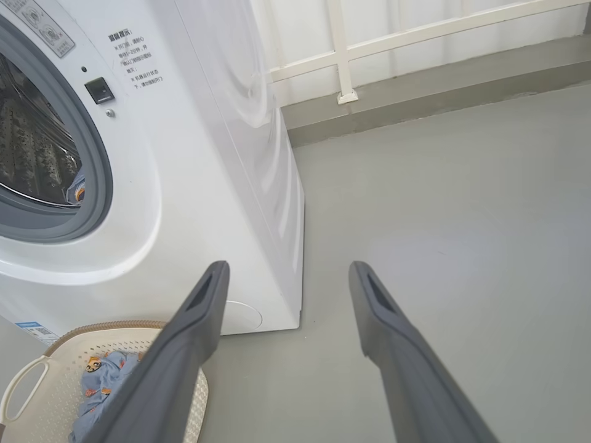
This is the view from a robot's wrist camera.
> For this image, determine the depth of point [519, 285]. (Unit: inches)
18.9 inches
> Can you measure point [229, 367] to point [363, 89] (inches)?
38.4 inches
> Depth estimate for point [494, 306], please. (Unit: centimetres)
46.6 centimetres
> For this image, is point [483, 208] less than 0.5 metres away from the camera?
No
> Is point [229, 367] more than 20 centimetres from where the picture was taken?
Yes
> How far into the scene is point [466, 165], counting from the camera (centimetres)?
73.6 centimetres
